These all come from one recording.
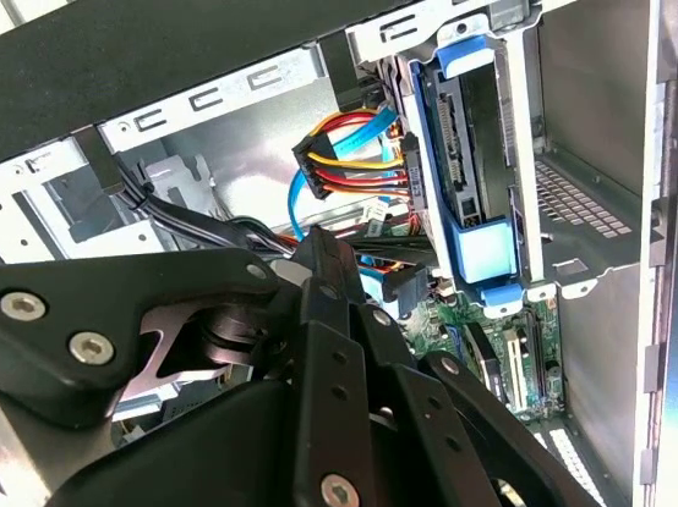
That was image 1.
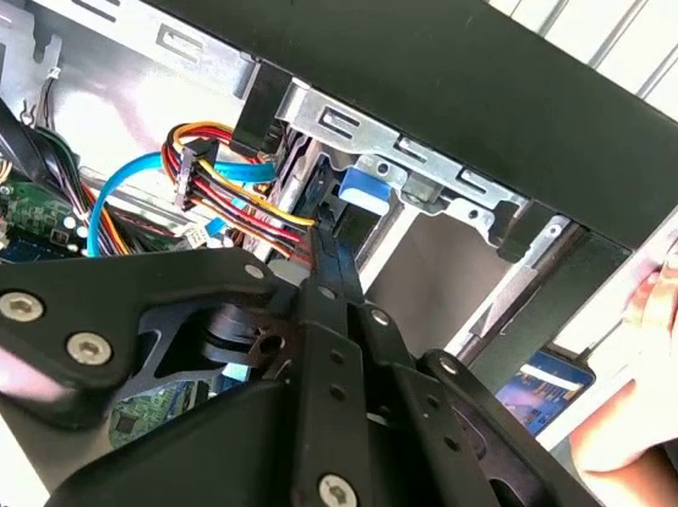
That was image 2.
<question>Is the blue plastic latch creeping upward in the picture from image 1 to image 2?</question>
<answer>No</answer>
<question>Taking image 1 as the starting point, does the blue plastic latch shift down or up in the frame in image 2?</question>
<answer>Down</answer>
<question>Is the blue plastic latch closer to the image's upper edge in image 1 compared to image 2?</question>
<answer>Yes</answer>
